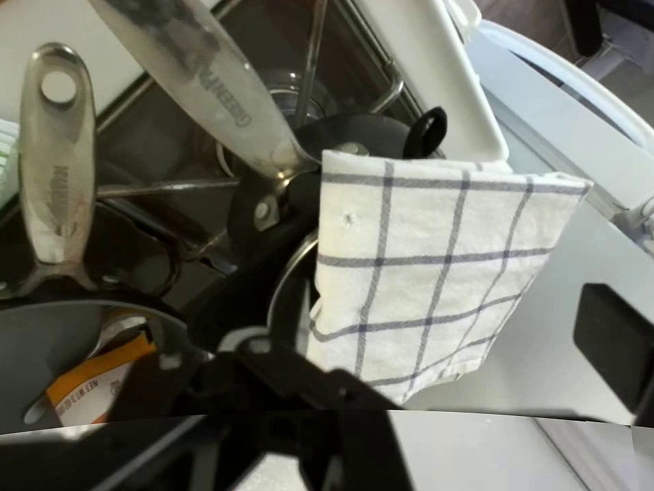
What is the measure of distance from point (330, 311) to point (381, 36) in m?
0.21

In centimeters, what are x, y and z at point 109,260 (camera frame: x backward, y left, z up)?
(-38.8, 16.5, -1.2)

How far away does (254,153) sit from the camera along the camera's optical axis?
0.691 feet

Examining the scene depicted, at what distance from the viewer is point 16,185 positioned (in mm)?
297

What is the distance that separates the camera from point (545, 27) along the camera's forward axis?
201.1 centimetres

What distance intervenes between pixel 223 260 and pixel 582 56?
233.1 centimetres

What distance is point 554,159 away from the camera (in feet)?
1.60

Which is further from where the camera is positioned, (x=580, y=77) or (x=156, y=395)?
(x=580, y=77)

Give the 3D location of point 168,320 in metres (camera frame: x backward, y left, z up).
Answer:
(-0.371, 0.116, -0.055)

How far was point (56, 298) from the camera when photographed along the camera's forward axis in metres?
0.29

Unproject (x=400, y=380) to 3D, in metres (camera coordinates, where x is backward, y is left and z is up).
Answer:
(-0.278, -0.041, -0.075)

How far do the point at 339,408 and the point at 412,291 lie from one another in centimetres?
17.1

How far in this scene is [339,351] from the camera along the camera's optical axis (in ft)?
0.83

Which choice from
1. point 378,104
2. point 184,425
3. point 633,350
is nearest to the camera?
point 184,425

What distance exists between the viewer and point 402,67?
370 millimetres

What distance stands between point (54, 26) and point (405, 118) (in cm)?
23.5

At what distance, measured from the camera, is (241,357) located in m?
0.11

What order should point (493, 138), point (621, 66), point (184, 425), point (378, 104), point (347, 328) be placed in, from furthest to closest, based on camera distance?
point (621, 66) → point (493, 138) → point (378, 104) → point (347, 328) → point (184, 425)

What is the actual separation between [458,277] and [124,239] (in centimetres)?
25.2

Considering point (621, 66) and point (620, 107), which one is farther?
point (621, 66)

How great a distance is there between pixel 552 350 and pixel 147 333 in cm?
31.7

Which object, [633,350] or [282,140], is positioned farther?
[282,140]

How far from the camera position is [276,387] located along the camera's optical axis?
0.10m
